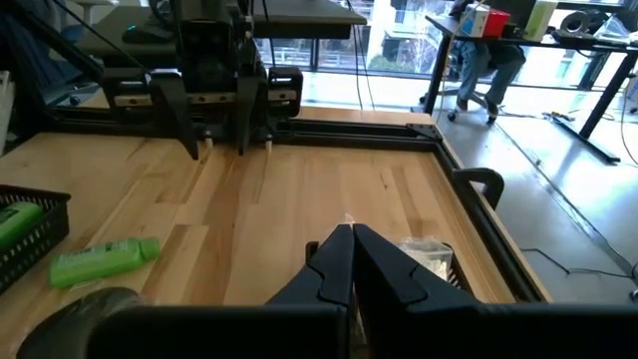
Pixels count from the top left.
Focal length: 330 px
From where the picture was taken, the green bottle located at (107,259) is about 0.34 metres away.
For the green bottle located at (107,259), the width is 0.03 metres.
